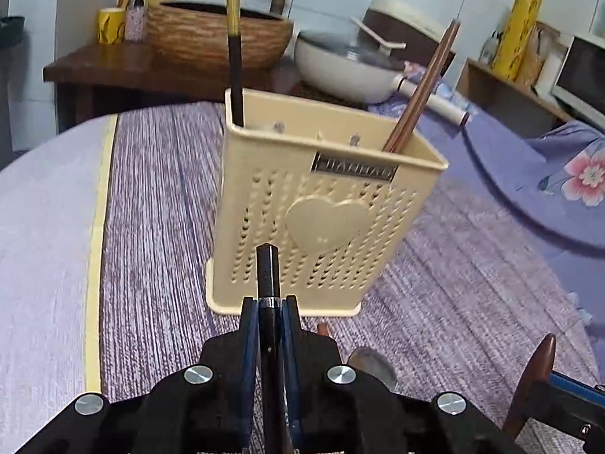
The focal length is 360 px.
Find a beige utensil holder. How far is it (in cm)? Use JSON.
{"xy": [308, 182], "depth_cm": 20.2}
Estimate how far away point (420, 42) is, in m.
0.869
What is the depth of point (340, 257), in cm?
25.0
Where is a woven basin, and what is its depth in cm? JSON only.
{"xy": [186, 32], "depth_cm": 69.2}
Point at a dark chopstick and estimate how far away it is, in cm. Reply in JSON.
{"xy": [234, 46], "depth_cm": 20.7}
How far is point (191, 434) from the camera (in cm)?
6.6
